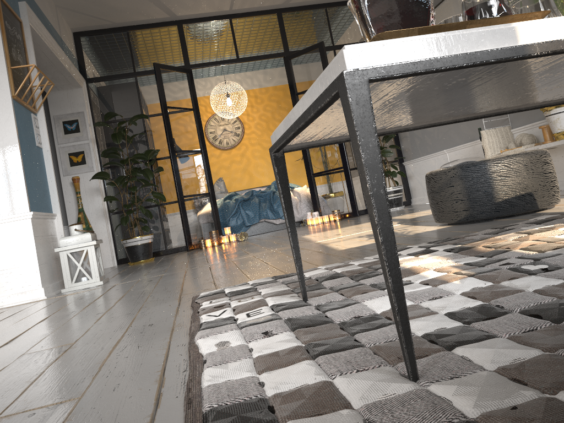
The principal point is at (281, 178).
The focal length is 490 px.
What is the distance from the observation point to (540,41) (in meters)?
0.77

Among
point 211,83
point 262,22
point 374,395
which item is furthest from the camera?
point 211,83

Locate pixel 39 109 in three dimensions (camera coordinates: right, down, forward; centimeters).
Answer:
(-195, -55, 392)

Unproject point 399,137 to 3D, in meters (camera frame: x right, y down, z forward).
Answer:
(1.64, -0.57, 6.82)

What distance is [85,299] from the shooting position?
2.73 metres

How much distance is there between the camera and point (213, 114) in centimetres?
905

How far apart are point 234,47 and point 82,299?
4.54 meters

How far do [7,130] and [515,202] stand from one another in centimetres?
323

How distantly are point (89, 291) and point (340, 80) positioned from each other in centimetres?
293

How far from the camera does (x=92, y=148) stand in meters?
5.96

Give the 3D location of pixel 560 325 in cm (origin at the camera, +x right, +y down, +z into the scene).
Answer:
(46, 24, 80)

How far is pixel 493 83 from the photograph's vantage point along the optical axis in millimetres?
1003

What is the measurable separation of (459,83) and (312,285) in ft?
2.95

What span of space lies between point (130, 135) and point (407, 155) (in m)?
3.68

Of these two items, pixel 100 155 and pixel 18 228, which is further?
pixel 100 155

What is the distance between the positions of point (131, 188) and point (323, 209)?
2481mm

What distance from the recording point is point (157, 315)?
5.73 feet

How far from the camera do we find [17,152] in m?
3.32

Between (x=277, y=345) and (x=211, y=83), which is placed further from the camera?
(x=211, y=83)

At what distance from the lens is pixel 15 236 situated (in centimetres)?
329

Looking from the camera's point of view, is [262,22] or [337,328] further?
[262,22]

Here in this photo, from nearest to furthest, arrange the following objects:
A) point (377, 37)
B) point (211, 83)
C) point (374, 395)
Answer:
point (374, 395)
point (377, 37)
point (211, 83)

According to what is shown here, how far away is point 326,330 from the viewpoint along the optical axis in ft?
3.38
